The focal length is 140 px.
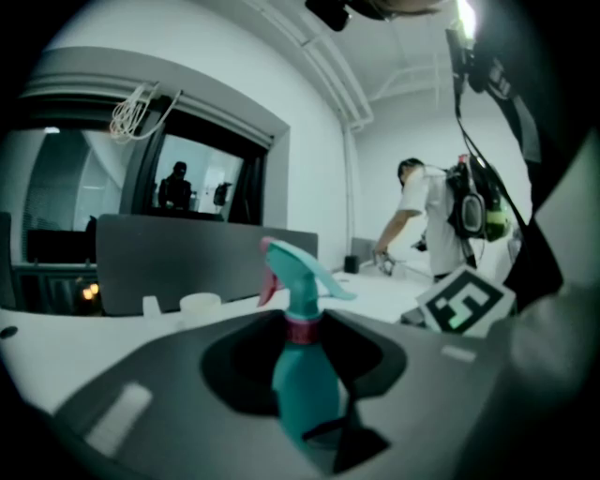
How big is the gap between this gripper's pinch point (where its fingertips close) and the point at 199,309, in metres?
0.228

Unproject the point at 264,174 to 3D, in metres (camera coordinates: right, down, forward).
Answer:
(-0.268, -0.478, 0.970)

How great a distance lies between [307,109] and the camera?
1017 millimetres

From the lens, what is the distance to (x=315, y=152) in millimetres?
1101

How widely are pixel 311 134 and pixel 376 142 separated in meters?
1.343

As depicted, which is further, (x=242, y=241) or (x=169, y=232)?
(x=242, y=241)

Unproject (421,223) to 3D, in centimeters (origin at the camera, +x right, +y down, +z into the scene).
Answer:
(148.6, -19.8, 143.7)

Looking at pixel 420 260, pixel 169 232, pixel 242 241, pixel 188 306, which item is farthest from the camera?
pixel 420 260

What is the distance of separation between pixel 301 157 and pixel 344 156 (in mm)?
1100

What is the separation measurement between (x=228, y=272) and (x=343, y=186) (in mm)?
1611

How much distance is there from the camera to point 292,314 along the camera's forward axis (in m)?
0.095

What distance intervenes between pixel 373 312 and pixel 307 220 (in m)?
0.740

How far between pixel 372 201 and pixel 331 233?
1009 millimetres

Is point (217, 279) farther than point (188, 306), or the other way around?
point (217, 279)

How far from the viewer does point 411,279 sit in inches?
26.46

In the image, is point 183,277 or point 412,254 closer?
point 183,277

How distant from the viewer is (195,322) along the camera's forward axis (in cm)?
20.0

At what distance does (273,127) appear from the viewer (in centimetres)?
82.9

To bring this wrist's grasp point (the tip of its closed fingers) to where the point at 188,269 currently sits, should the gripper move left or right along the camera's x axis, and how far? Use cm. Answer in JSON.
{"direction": "left", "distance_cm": 29.6}

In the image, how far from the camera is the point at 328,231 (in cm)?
126.2

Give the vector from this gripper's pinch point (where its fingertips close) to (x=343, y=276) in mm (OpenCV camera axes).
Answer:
(250, 170, 716)

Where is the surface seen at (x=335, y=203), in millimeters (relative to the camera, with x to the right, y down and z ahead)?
(345, -364, 1394)

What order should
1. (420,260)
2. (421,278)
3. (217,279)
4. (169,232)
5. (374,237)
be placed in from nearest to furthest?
1. (169,232)
2. (217,279)
3. (421,278)
4. (420,260)
5. (374,237)

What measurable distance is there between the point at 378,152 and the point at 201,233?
91.93 inches

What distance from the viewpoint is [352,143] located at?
1.813 metres

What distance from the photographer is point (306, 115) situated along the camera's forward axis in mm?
997

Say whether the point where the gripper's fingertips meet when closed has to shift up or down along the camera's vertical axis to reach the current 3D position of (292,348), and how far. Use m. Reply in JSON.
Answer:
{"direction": "down", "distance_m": 0.028}
